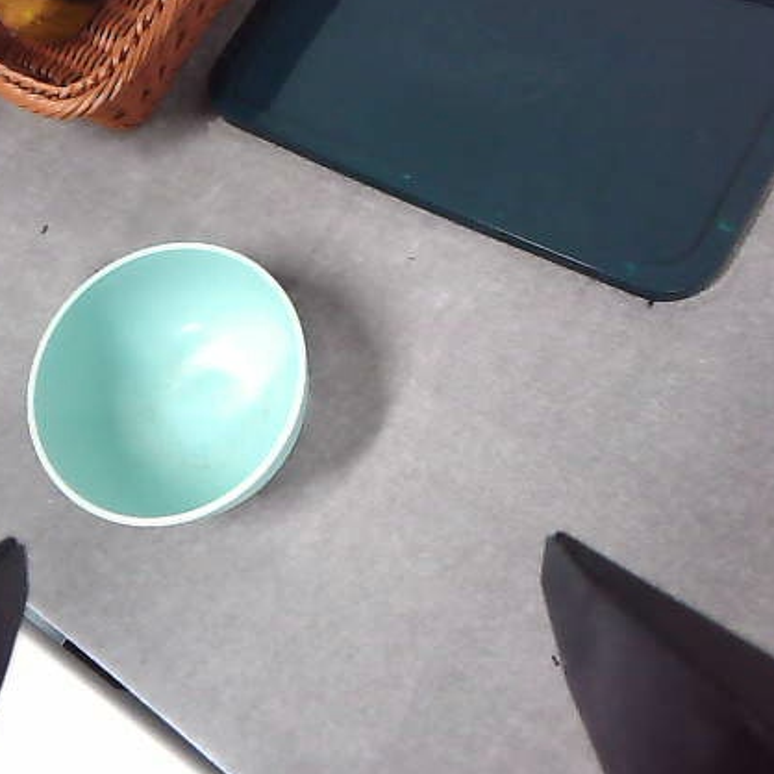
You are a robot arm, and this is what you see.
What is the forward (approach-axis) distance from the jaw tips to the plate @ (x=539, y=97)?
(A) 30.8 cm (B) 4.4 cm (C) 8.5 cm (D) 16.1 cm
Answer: A
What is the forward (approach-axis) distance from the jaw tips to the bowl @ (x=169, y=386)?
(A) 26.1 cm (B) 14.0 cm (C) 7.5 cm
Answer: A
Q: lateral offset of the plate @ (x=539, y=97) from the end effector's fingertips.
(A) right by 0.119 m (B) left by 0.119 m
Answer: A
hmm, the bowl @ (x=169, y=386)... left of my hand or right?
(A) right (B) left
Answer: B
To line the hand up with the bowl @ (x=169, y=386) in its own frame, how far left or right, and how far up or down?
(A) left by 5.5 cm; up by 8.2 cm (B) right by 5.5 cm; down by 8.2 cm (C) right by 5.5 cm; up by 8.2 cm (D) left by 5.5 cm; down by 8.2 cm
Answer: D
